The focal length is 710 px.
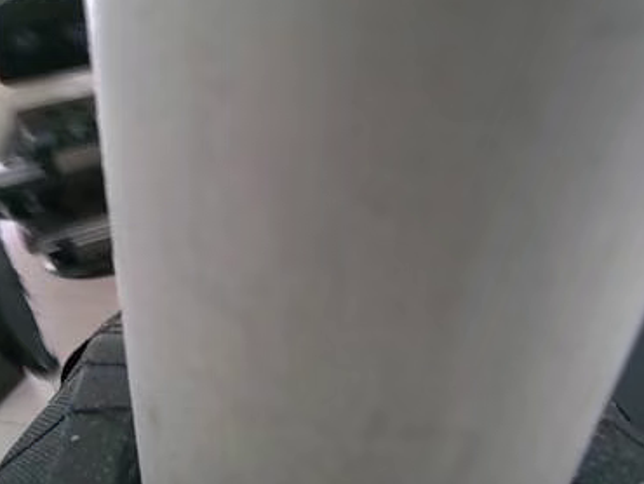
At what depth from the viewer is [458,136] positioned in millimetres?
43

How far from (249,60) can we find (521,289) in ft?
0.078

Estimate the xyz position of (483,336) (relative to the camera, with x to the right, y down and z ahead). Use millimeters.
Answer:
(11, 7, 51)

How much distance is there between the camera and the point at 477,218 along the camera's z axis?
0.046 metres

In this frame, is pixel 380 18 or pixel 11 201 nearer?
pixel 380 18

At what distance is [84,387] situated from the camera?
0.072 meters

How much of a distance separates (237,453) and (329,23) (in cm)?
3.2

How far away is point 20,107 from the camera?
217 millimetres

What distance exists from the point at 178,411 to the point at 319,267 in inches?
0.67

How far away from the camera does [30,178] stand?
221 millimetres

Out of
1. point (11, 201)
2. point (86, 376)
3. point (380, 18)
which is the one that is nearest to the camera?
point (380, 18)

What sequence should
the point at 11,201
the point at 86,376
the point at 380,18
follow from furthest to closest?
the point at 11,201 > the point at 86,376 > the point at 380,18

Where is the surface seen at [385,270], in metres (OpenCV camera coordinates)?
(0.004, 0.002, 0.048)

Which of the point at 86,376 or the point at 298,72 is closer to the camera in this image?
the point at 298,72

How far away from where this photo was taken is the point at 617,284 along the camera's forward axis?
0.173 feet

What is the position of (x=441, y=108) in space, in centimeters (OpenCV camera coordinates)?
(0.7, -0.8, 4.2)

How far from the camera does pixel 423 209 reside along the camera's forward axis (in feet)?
0.149

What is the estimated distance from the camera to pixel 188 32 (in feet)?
0.145

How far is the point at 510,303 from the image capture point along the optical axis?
5.0cm

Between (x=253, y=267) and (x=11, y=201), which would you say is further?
(x=11, y=201)
